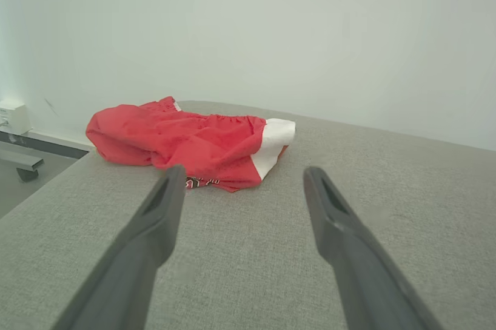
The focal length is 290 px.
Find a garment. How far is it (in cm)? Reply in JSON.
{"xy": [226, 149], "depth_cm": 29.7}
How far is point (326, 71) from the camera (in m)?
0.635
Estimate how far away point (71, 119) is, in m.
0.876
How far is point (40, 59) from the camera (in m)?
0.805
